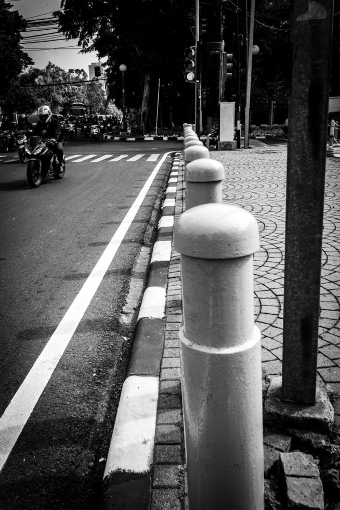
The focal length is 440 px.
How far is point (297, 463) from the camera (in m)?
1.886
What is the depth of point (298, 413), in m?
2.178
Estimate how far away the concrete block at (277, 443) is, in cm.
212.3
